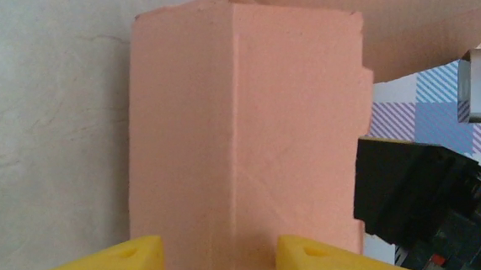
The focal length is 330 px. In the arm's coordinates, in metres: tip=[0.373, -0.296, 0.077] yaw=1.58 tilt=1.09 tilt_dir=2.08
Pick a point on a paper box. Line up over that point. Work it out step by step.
Paper box: at (252, 82)
Spot straight below the gripper: (219, 252)
Gap right in the image ~ 0.003 m
Gap up in the image ~ 0.047 m
Image right, in the arm's axes = (cos(yaw), sin(yaw)) = (cos(1.58), sin(1.58)) = (-0.009, 1.000)
Image up, in the arm's axes = (-sin(yaw), cos(yaw)) = (-1.000, -0.009)
Move = gap right * image right + gap up * image up = 0.003 * (-0.009, 1.000) + 0.047 * (-1.000, -0.009) = (-0.047, 0.003) m
Goal = tip + move = (0.373, -0.296) + (-0.047, 0.003) = (0.326, -0.293) m
Distance to move = sqrt((-0.047)**2 + 0.003**2) = 0.047 m
Lined up before moving (within 0.02 m)? 0.047 >= 0.02, so no
